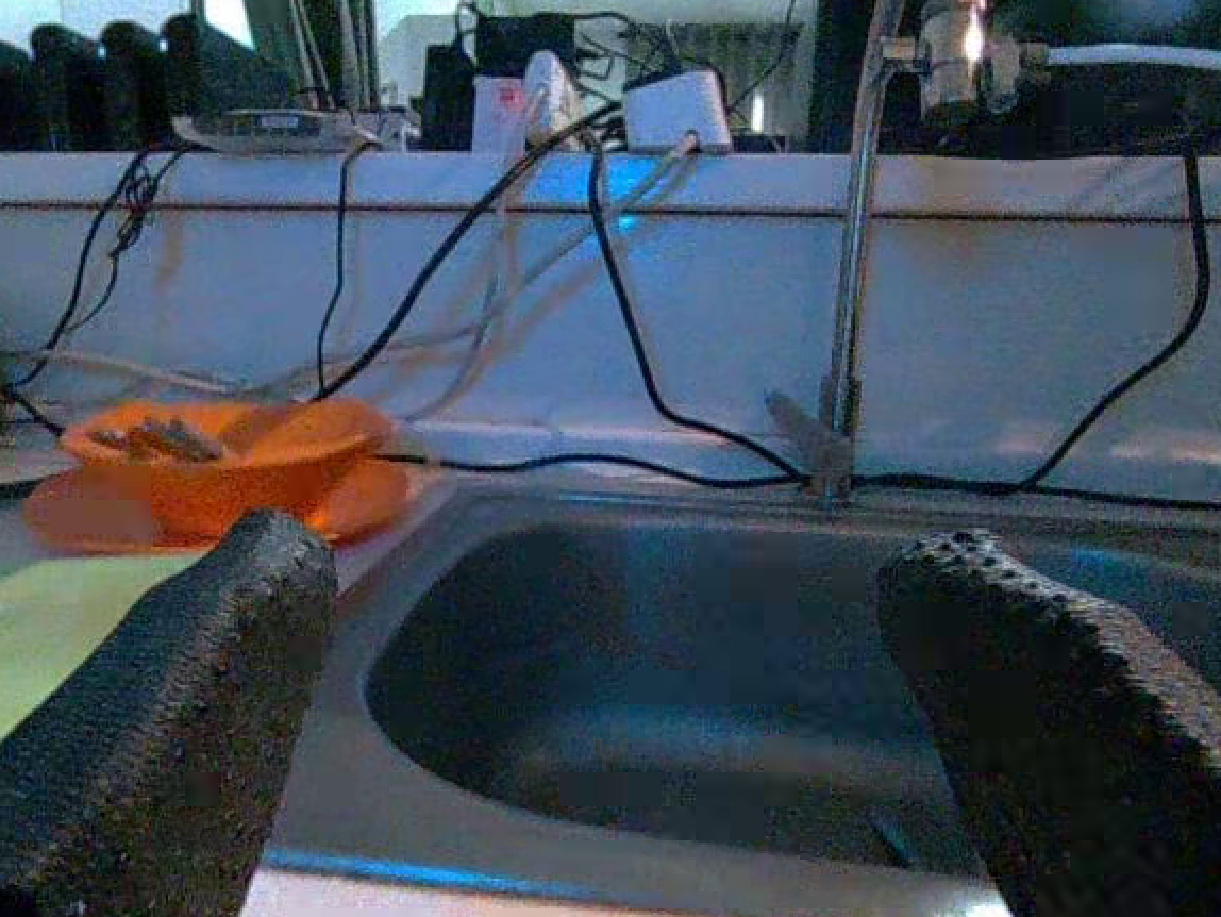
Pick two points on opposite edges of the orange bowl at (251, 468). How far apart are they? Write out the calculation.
Real span ≈ 13.7 cm
Edges: (86, 468), (349, 468)
Span in pixels = 349 − 86 = 263 px
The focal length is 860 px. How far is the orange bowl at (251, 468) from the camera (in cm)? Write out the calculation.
Distance = focal length × real span ÷ span in pixels = 860 × 13.7 ÷ 263 = 44.8 cm
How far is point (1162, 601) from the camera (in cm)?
52.0
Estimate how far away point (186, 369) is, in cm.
71.2
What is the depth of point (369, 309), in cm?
67.1
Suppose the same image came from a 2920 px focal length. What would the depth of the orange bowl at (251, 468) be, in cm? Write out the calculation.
Distance = focal length × real span ÷ span in pixels = 2920 × 13.7 ÷ 263 = 152.1 cm
